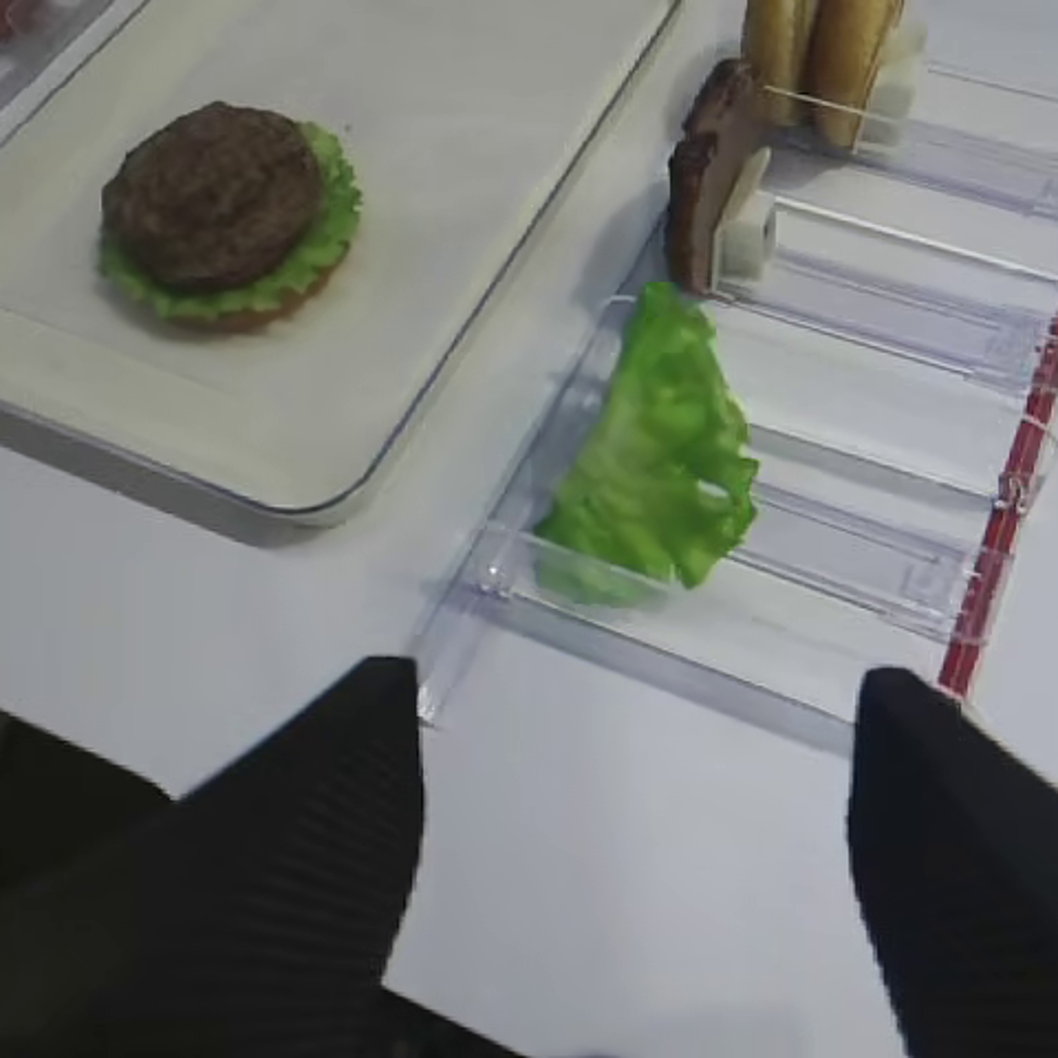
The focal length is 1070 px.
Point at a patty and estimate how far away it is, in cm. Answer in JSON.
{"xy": [217, 197], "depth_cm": 44.8}
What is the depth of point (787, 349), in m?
0.454
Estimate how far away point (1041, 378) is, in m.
0.443
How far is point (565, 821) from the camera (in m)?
0.357
